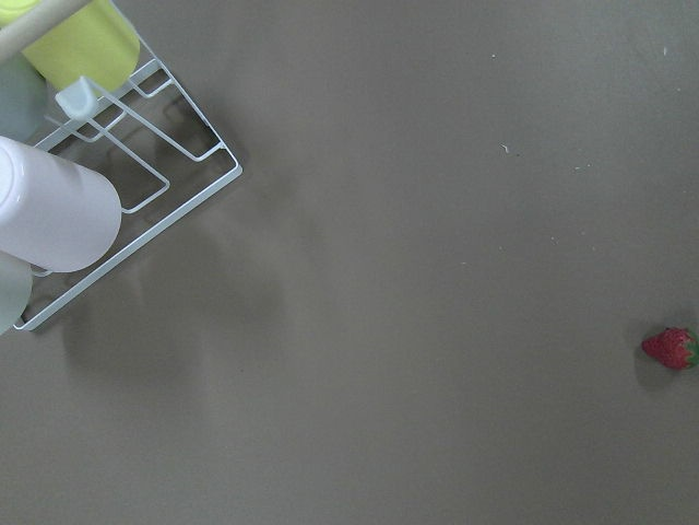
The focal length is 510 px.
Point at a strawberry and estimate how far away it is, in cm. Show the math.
Pixel: (673, 347)
Edge pixels: (670, 327), (670, 368)
Size in the image = 368 - 327 = 41 px
Physical size ≈ 2.9 cm
Depth = focal length * physical size / size in the image = 510 * 2.9 / 41 = 36.1 cm
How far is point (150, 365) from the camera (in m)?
0.415
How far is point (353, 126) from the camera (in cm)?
44.2
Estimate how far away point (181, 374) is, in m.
0.412
